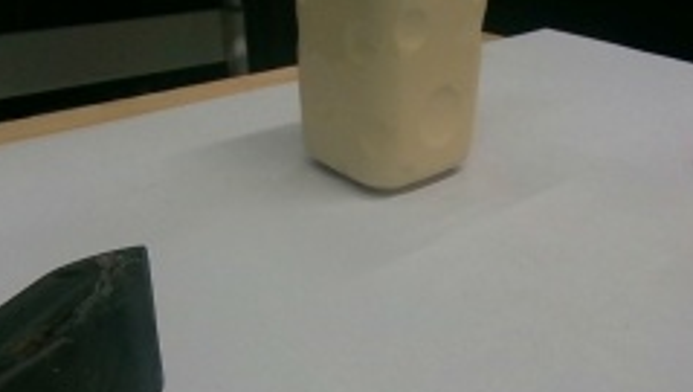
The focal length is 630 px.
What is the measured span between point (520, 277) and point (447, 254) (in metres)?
0.037

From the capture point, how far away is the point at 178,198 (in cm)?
34.8

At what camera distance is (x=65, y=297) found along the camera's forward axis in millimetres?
76

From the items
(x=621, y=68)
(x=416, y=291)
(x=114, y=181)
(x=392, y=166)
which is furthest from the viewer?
(x=621, y=68)

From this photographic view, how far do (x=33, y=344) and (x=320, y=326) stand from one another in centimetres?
18.5

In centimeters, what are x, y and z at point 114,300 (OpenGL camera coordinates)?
(-2.9, -1.3, -8.1)

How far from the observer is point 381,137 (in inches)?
13.07

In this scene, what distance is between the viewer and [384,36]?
30.8cm

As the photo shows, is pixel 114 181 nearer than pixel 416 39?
No

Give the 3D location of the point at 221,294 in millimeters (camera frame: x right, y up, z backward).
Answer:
(-52, -42, -270)

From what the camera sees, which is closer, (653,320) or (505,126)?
(653,320)

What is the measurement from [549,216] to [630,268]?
58 millimetres

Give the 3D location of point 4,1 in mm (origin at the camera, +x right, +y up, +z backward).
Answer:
(-828, 469, -1666)

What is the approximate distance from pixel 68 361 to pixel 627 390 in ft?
0.661

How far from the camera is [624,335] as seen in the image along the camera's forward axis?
0.241 metres

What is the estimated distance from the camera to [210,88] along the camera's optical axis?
57.5cm

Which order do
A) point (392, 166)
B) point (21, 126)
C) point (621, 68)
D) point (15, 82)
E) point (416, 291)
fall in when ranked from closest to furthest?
1. point (416, 291)
2. point (392, 166)
3. point (21, 126)
4. point (621, 68)
5. point (15, 82)

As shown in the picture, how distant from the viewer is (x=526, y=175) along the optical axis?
37.6 cm

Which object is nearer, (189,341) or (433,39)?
(189,341)

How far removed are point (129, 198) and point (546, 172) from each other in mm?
241

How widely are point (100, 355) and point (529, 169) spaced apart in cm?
34.1

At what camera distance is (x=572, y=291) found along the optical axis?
10.60 inches

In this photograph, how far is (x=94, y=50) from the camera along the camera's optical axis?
1.735 meters
